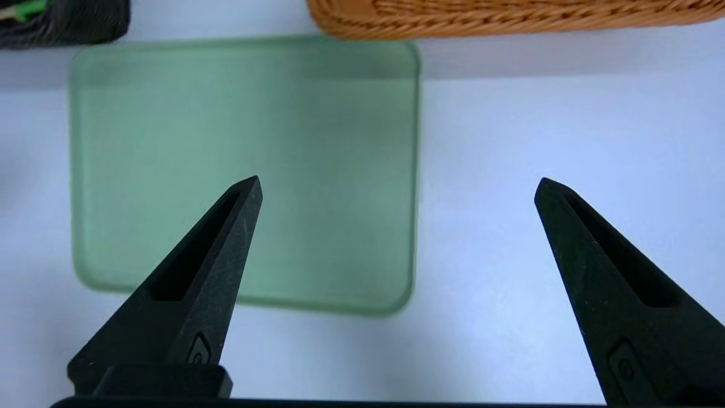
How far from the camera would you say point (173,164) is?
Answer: 39.4cm
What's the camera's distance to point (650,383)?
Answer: 6.7cm
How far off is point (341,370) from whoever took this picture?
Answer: 37.0cm
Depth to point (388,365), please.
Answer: 36.0cm
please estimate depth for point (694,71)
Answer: 30.4cm
